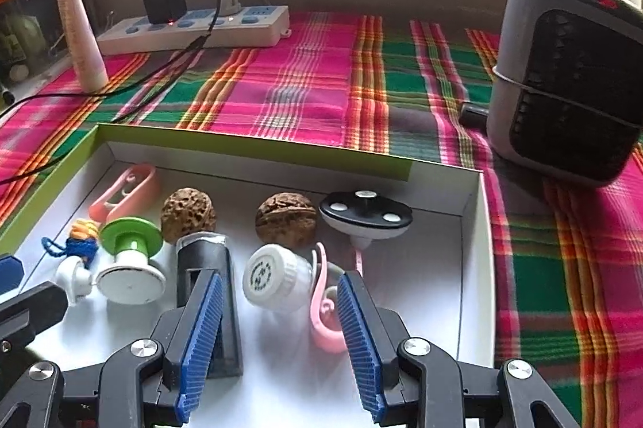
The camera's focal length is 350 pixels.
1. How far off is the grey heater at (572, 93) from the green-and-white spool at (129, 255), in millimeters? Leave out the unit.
254
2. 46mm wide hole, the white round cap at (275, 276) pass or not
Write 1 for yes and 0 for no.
1
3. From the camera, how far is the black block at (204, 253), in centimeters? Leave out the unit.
15.5
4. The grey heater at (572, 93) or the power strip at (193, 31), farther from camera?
power strip
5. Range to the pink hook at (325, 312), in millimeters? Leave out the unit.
137
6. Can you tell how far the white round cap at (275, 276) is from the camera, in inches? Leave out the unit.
5.5
